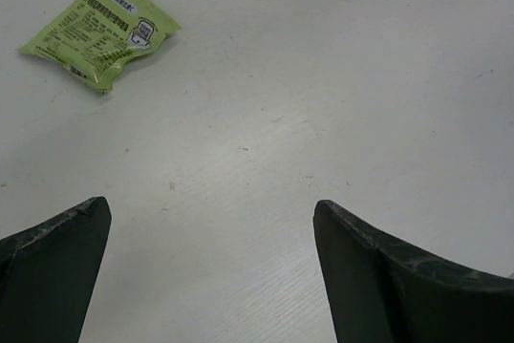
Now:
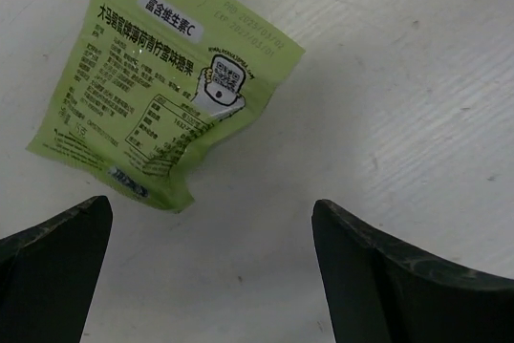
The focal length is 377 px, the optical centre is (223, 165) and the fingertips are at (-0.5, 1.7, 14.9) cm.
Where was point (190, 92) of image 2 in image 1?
[123, 38]
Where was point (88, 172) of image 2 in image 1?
[51, 68]
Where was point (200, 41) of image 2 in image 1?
[135, 14]
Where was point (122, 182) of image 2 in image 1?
[74, 71]
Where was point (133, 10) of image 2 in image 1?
out of view
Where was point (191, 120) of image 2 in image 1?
[122, 46]
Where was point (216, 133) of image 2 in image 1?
[133, 55]
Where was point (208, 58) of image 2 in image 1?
[137, 22]
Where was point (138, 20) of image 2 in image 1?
[105, 3]
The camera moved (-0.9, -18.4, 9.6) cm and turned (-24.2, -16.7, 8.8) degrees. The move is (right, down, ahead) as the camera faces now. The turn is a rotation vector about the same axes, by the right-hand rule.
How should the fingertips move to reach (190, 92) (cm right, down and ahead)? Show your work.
In image 1: (123, 38)
Lens distortion: small
With the camera's turn undone = (123, 38) rotated by (24.2, 16.7, -8.8) degrees = (189, -157)
Shift in y = -157 - 92 = -249 px
Pixels from centre = -157 - 165 = -322 px
Depth = (focal length × move down - pixels from centre × move ahead) / shift = (377 × (-18.4) - (-322) × 9.6) / (-249) = (-6936.8 - (-3091.2)) / (-249) = -3845.6 / (-249) = 15.4 cm
Right of the camera = (x - centre x) × depth / focal length = (190 - 223) × 15.4 / 377 = -1.3 cm
Down from the camera = (y - centre y) × depth / focal length = (92 - 165) × 15.4 / 377 = -3.0 cm
Offset = (right, down, depth) - fingertips = (-1.3, -3.0, 15.4) - (-0.5, 1.7, 14.9) = (-0.8, -4.7, 0.5) cm
Between the fingers? no
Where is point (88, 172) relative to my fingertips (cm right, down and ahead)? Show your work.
In image 1: (51, 68)
Lens distortion: small
With the camera's turn undone = (51, 68) rotated by (24.2, 16.7, -8.8) degrees = (124, -89)
Shift in y = -89 - 172 = -261 px
Pixels from centre = -89 - 165 = -254 px
Depth = (focal length × move down - pixels from centre × move ahead) / shift = (377 × (-18.4) - (-254) × 9.6) / (-261) = (-6936.8 - (-2438.4)) / (-261) = -4498.4 / (-261) = 17.2 cm
Right of the camera = (x - centre x) × depth / focal length = (88 - 223) × 17.2 / 377 = -6.2 cm
Down from the camera = (y - centre y) × depth / focal length = (172 - 165) × 17.2 / 377 = 0.3 cm
Offset = (right, down, depth) - fingertips = (-6.2, 0.3, 17.2) - (-0.5, 1.7, 14.9) = (-5.7, -1.4, 2.3) cm
Between the fingers? no
